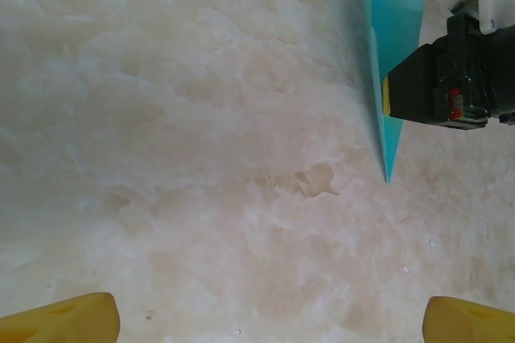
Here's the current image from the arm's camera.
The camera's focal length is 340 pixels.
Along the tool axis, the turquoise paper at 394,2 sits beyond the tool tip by 27.1 cm.
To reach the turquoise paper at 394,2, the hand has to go right.
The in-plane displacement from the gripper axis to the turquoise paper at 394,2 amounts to 11.0 cm to the right and 9.1 cm up.
